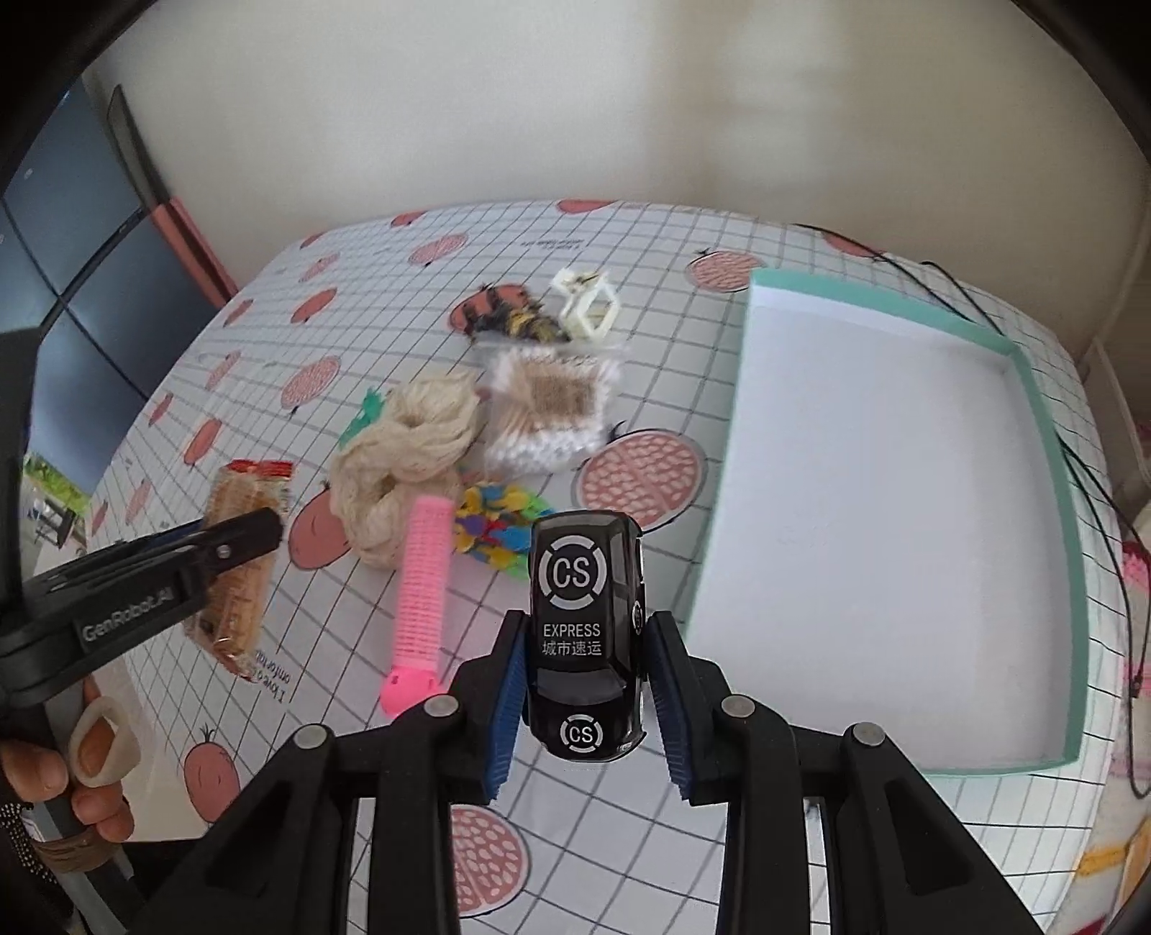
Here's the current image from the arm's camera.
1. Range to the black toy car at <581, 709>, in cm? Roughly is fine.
11
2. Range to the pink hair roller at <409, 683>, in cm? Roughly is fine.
18
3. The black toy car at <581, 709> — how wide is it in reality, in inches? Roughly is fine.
1
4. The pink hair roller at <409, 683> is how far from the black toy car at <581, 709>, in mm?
111
